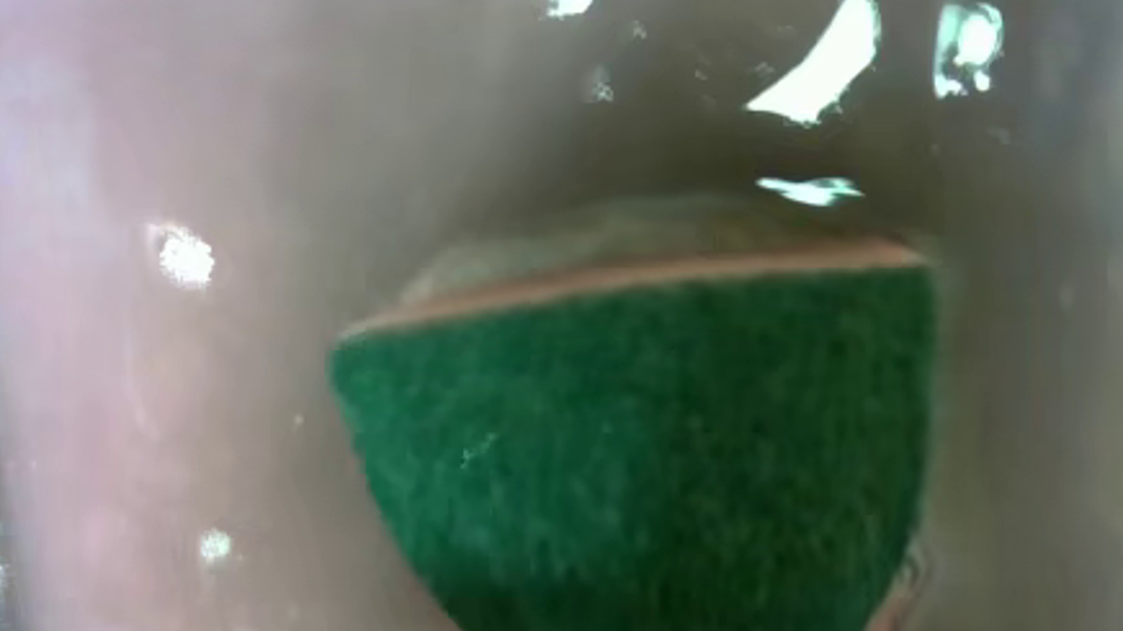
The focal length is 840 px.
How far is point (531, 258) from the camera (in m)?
0.092
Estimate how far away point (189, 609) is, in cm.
10.5
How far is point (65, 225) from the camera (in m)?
0.095
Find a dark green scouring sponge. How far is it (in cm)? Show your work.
Pixel: (640, 444)
Edges: (413, 565), (897, 565)
Span in pixels = 897 - 413 = 484 px
True span ≈ 4.5 cm
Depth = focal length * true span / span in pixels = 840 * 4.5 / 484 = 7.8 cm
